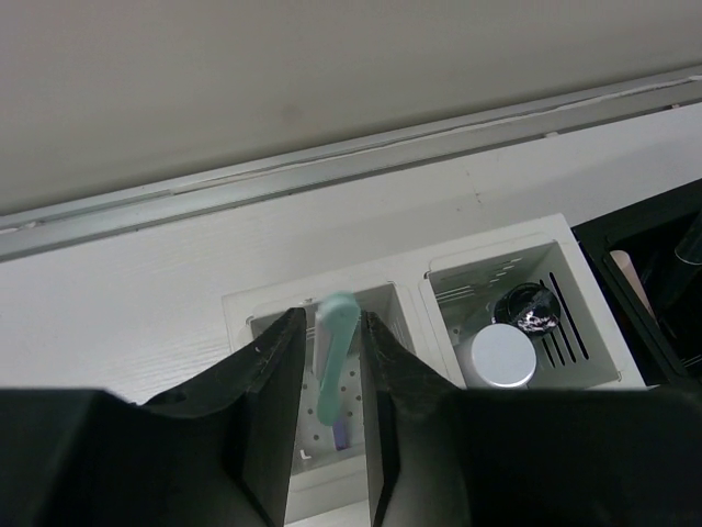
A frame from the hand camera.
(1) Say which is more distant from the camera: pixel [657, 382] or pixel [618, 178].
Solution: It would be pixel [618, 178].
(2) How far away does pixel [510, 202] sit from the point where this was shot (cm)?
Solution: It's 38.2 centimeters away.
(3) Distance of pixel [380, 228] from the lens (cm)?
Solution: Pixel [380, 228] sits about 37.0 centimeters away.
